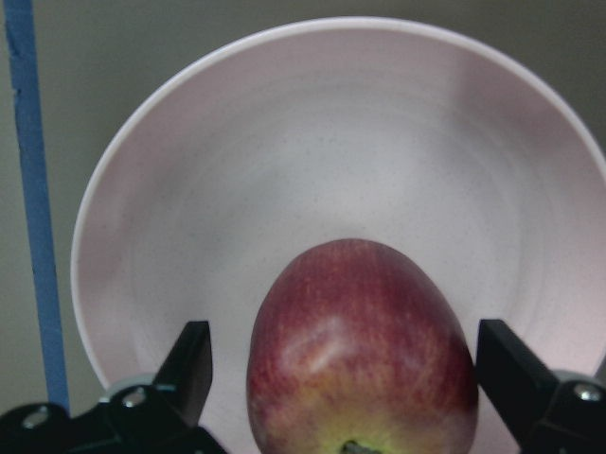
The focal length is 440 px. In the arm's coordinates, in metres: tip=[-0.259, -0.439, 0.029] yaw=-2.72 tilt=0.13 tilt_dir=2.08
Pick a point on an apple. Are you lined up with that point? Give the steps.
Apple: pixel (361, 364)
Going straight down, the gripper lands at: (342, 333)
Gap right in the image ≈ 0.002 m
Gap up in the image ≈ 0.019 m (measured in the arm's xy plane; from this camera angle, the point appears below the landing spot)
Image right, in the arm's axes = (cos(yaw), sin(yaw)) = (cos(-2.72), sin(-2.72)) = (-0.912, -0.409)
Image up, in the arm's axes = (-sin(yaw), cos(yaw)) = (0.409, -0.912)
Move = gap right × image right + gap up × image up = 0.002 × (-0.912, -0.409) + 0.019 × (0.409, -0.912) = (0.006, -0.018) m
Goal = tip + move = (-0.259, -0.439) + (0.006, -0.018) = (-0.253, -0.457) m
Length of the move = √(0.006² + (-0.018)²) = 0.019 m
Lined up (within 0.02 m)? 0.019 < 0.02, so yes
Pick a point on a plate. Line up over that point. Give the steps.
Plate: pixel (396, 132)
Going straight down, the gripper lands at: (342, 333)
Gap right in the image ≈ 0.020 m
Gap up in the image ≈ 0.068 m
Image right, in the arm's axes = (cos(yaw), sin(yaw)) = (cos(-2.72), sin(-2.72)) = (-0.912, -0.409)
Image up, in the arm's axes = (-sin(yaw), cos(yaw)) = (0.409, -0.912)
Move = gap right × image right + gap up × image up = 0.020 × (-0.912, -0.409) + 0.068 × (0.409, -0.912) = (0.010, -0.070) m
Goal = tip + move = (-0.259, -0.439) + (0.010, -0.070) = (-0.249, -0.509) m
Length of the move = √(0.010² + (-0.070)²) = 0.071 m
Lined up before moving (within 0.02 m)? 0.071 ≥ 0.02, so no
